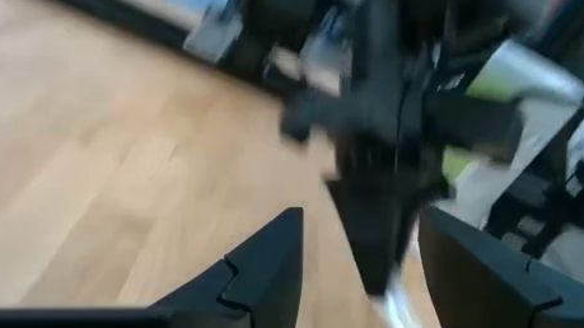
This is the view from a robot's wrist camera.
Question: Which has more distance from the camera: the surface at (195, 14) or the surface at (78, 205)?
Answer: The surface at (195, 14).

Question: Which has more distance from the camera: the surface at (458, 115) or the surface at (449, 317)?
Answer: The surface at (458, 115).

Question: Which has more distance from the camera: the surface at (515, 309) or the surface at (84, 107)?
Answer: The surface at (84, 107).

